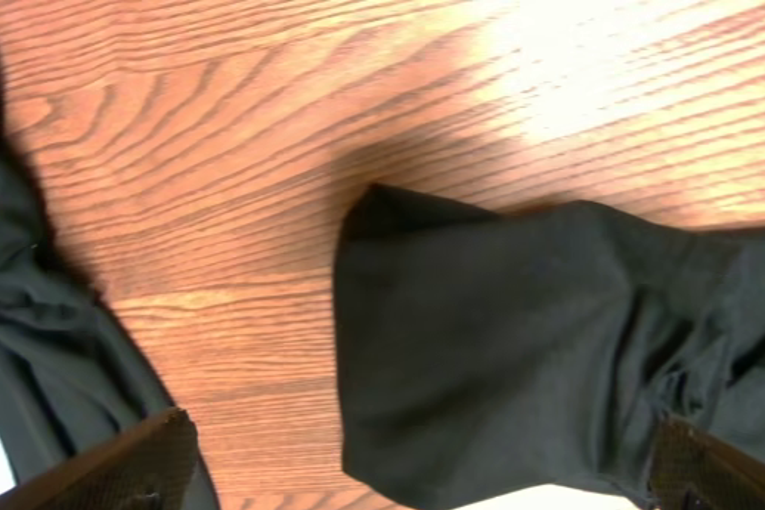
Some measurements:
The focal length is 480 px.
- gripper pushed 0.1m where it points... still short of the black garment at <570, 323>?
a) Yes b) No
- a)
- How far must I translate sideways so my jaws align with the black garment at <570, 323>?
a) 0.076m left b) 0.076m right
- b)
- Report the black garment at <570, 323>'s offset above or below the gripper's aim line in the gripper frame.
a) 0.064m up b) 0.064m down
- b)
